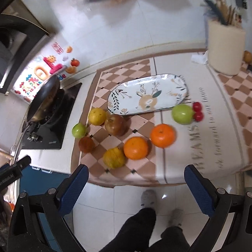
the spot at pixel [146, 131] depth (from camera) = 13.2 inches
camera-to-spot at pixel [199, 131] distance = 10.7 inches
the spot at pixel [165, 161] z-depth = 10.9 inches
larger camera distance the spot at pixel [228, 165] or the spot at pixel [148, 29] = The spot at pixel [148, 29]
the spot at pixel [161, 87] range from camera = 15.1 inches
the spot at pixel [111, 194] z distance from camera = 41.2 inches
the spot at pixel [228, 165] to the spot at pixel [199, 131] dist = 4.8 inches
